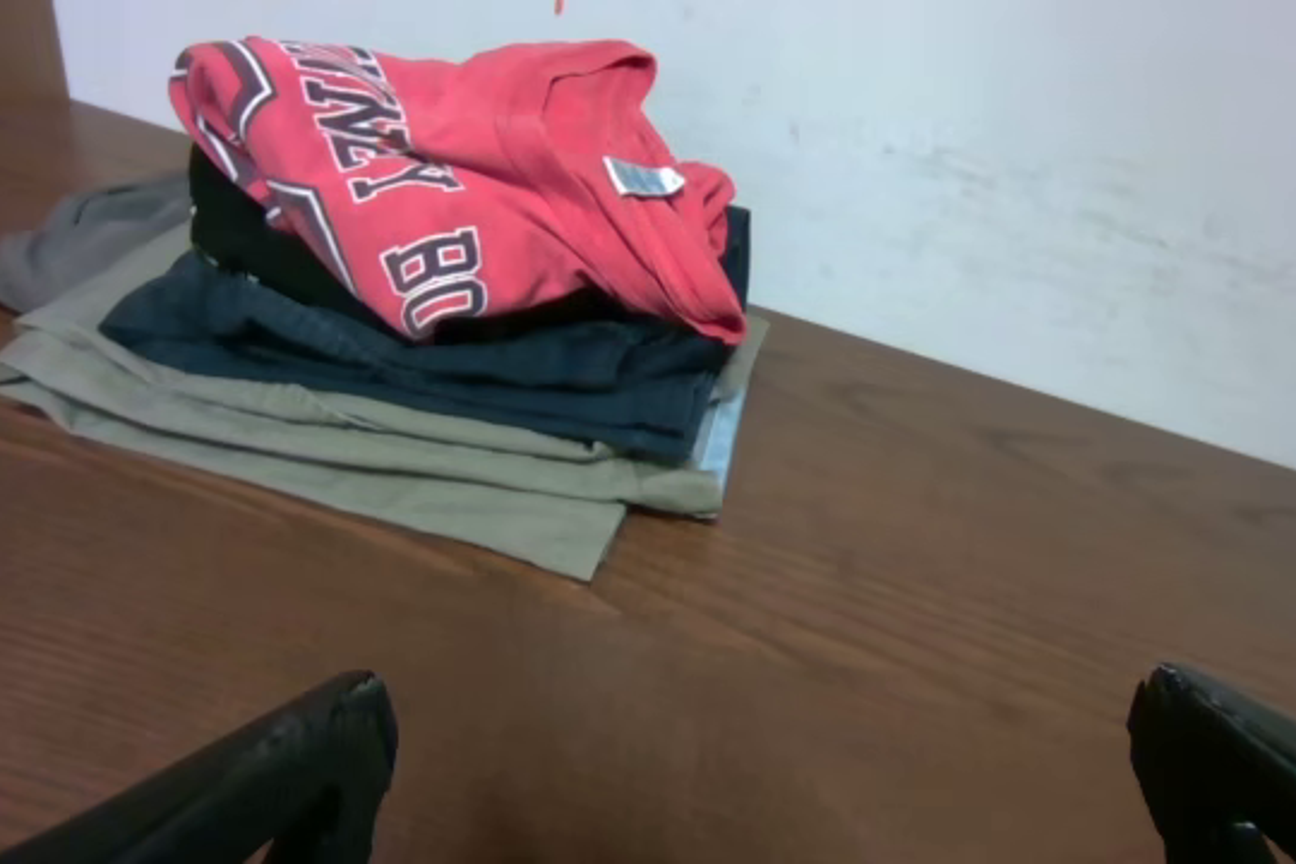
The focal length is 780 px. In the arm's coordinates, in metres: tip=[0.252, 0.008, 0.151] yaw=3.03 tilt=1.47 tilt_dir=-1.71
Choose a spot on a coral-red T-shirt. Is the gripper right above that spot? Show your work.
Coral-red T-shirt: pixel (450, 178)
Spot straight below the gripper: below the image
Error right in the image: about -0.132 m
Error up in the image: about 0.290 m
Image right, in the arm's axes = (cos(yaw), sin(yaw)) = (cos(3.03), sin(3.03)) = (-0.994, 0.111)
Image up, in the arm's axes = (-sin(yaw), cos(yaw)) = (-0.111, -0.994)
Move = error right * image right + error up * image up = -0.132 * (-0.994, 0.111) + 0.290 * (-0.111, -0.994) = (0.099, -0.303) m
New position = tip + move = (0.252, 0.008) + (0.099, -0.303) = (0.351, -0.295) m
Length of the move = sqrt(0.099^2 + (-0.303)^2) = 0.319 m
Lined up (within 0.02 m)? 0.319 >= 0.02, so no
